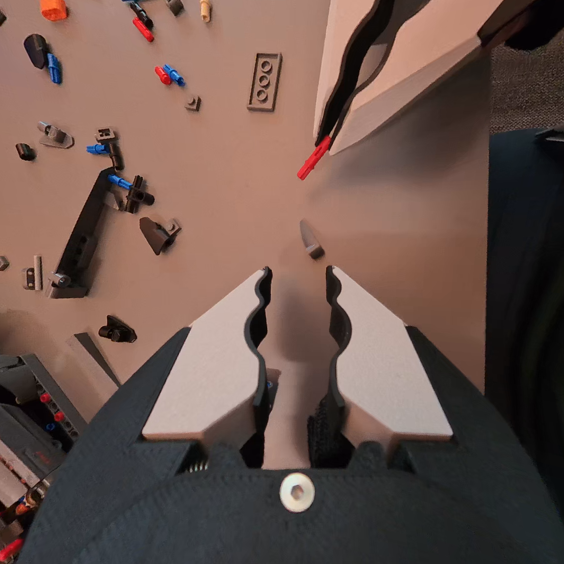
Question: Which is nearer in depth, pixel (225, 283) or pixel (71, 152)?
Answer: pixel (225, 283)

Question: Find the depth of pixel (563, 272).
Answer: about 0.160 m

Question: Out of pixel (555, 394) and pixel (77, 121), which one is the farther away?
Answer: pixel (77, 121)

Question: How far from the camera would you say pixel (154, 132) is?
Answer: about 0.189 m

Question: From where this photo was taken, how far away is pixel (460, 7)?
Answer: about 0.089 m

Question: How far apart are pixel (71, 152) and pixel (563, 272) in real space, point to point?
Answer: about 0.325 m

